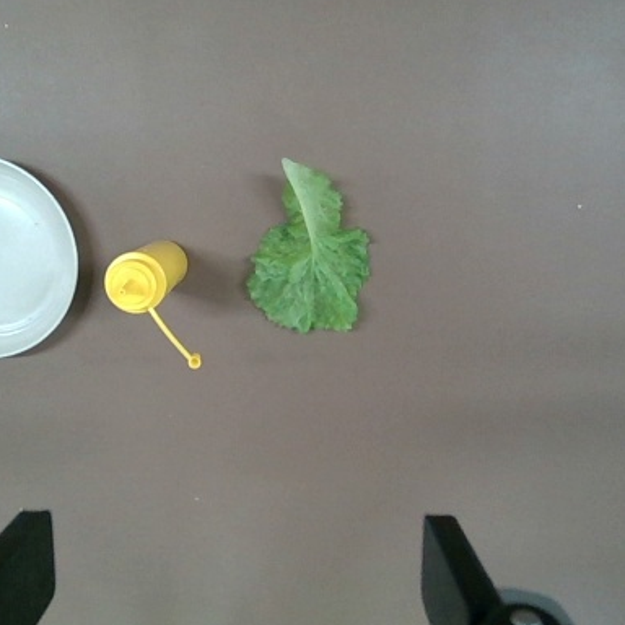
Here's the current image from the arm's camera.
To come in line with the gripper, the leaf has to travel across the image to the left.
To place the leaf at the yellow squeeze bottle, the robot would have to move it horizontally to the left in the image.
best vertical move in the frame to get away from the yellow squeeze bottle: down
